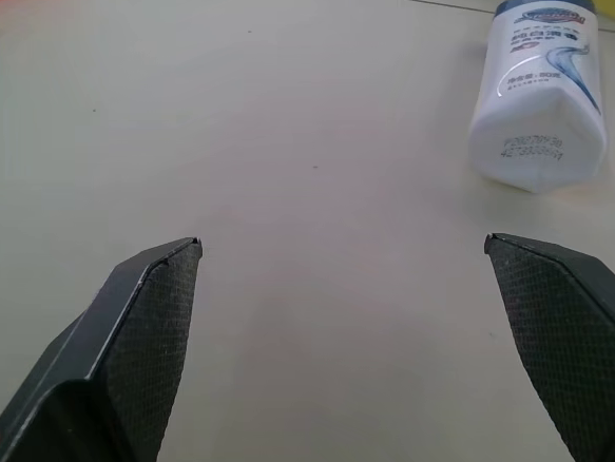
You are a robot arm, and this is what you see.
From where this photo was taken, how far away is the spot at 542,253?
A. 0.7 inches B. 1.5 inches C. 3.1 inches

C

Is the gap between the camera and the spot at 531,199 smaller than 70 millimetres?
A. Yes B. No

B

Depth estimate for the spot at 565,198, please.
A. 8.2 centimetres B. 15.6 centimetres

B

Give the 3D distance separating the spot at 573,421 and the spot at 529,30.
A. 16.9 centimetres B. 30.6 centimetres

A

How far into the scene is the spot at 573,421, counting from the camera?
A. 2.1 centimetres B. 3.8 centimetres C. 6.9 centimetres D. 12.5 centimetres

C

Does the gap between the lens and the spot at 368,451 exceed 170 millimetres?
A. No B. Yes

A

